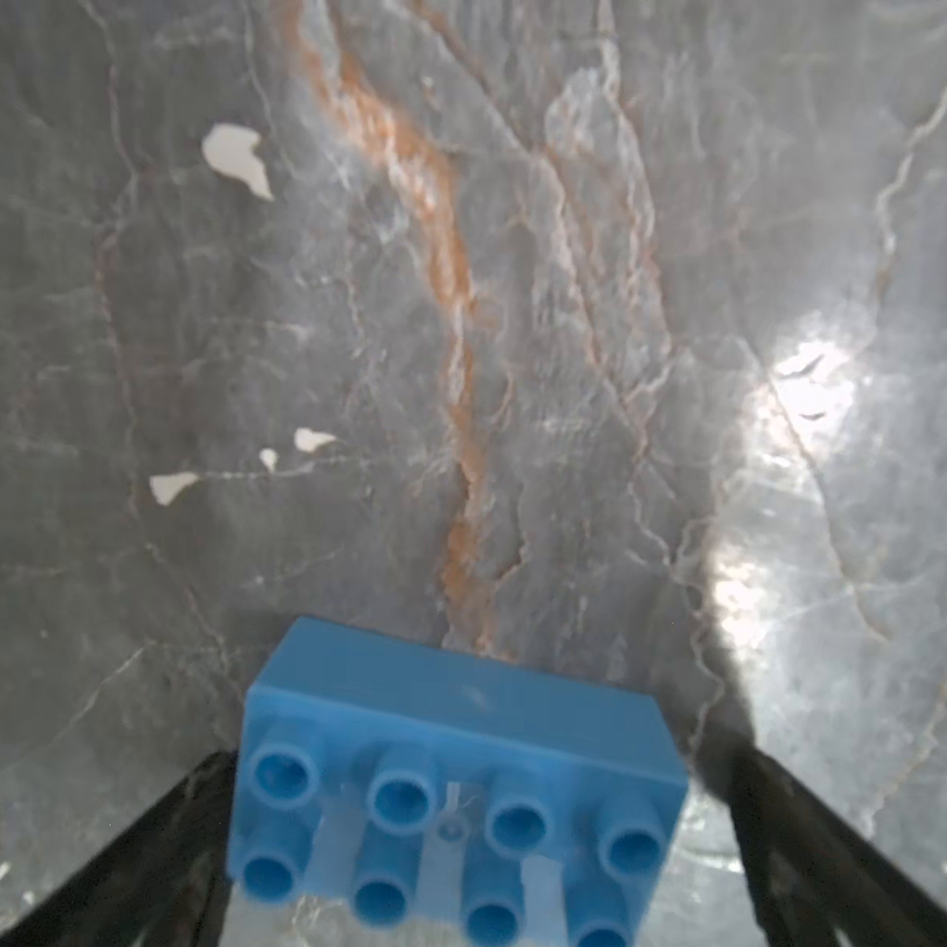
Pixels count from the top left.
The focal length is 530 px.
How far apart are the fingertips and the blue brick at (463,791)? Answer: approx 0.9 in
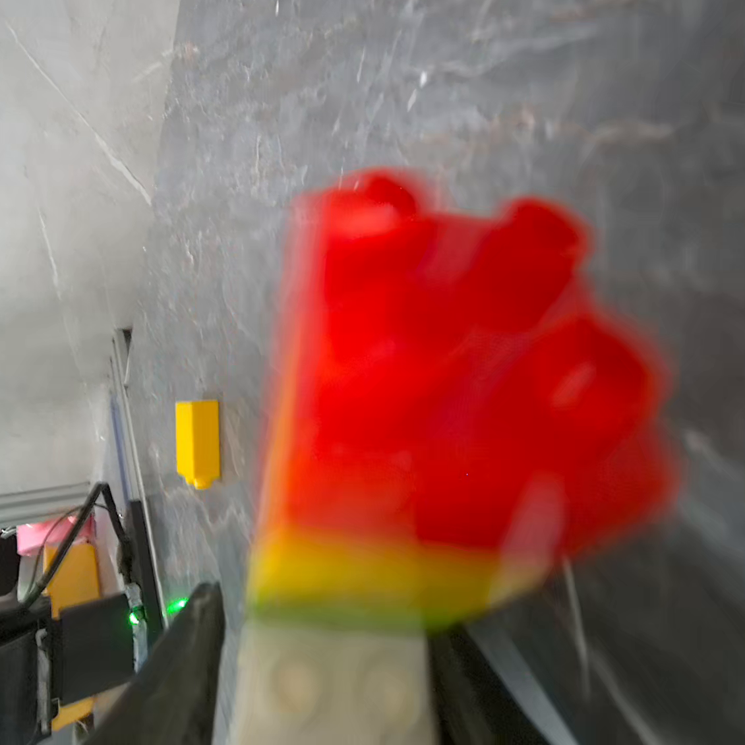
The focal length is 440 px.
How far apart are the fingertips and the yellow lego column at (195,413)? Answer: approx 6.2 in
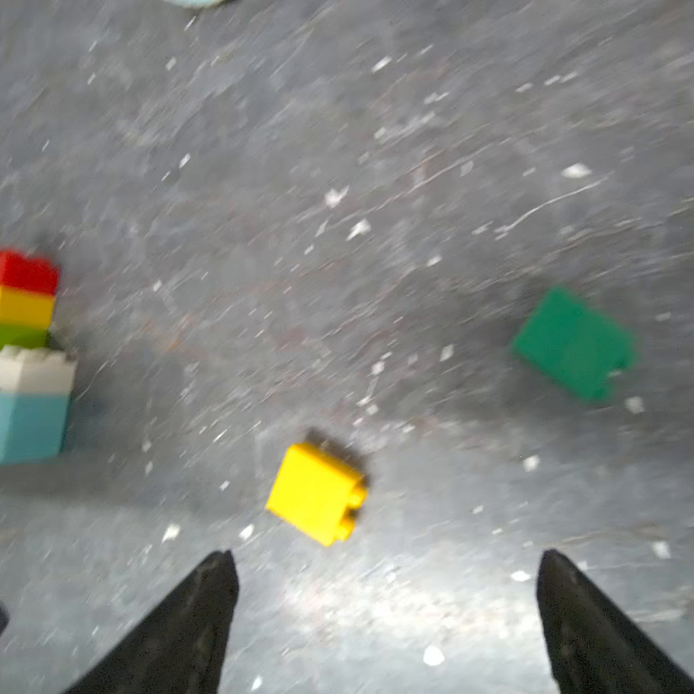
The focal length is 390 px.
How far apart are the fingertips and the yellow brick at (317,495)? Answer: approx 4.2 in
